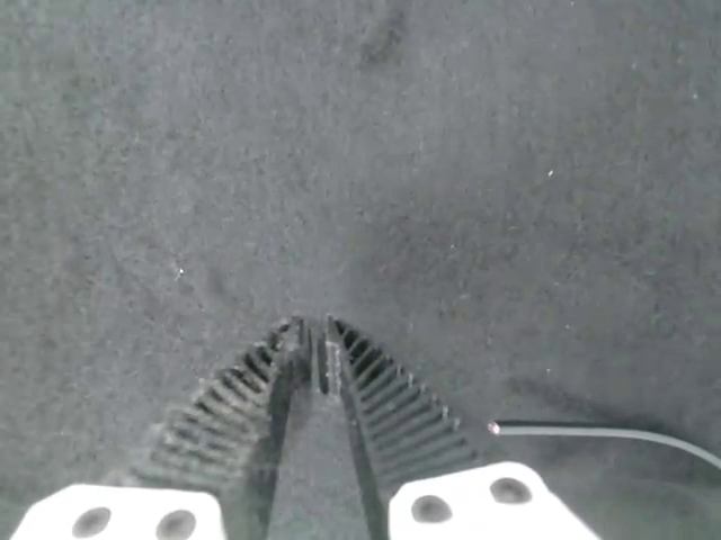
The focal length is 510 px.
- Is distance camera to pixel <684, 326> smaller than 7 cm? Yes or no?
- No.
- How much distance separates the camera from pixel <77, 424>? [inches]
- 5.9 in.
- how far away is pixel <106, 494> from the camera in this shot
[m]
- 0.075 m.
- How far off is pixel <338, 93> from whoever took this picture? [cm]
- 14.0 cm.
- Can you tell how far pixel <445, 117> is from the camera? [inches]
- 5.6 in.
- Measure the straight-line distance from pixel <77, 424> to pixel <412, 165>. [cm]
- 12.3 cm.
